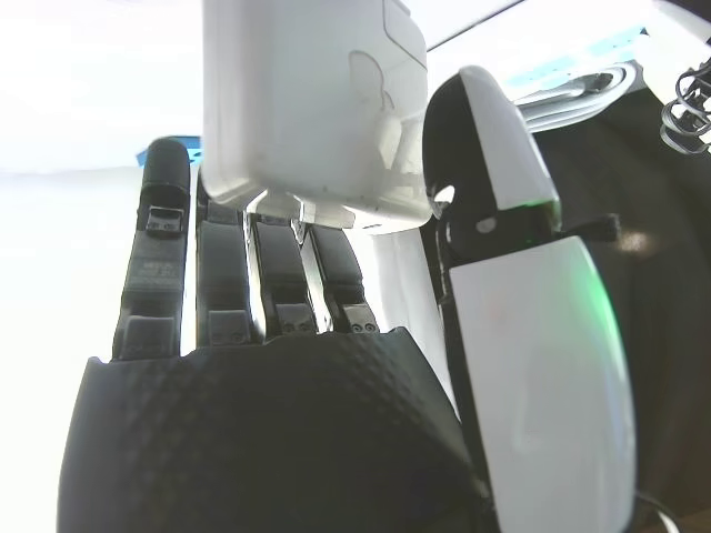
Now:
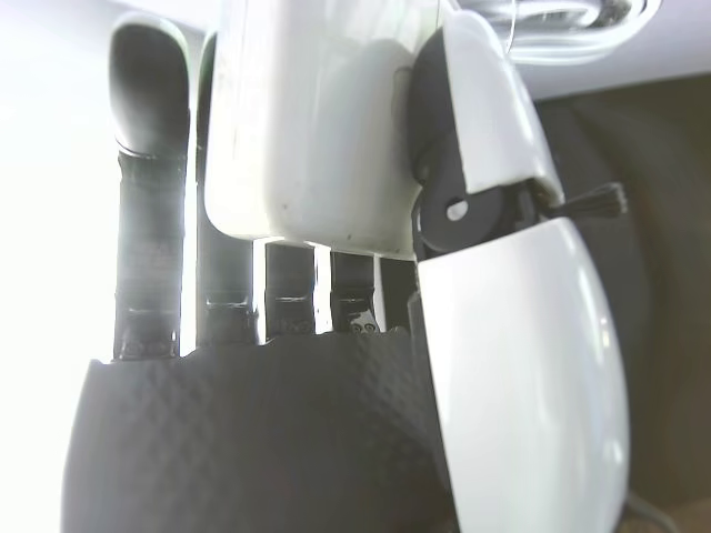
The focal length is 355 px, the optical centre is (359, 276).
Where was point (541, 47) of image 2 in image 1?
[538, 121]
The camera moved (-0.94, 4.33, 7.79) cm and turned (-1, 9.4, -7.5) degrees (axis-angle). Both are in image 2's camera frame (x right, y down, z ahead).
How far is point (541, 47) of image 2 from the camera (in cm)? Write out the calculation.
Match in image 1: (538, 121)
Lens distortion: too large to triangulate
Depth ≈ 24.9 cm
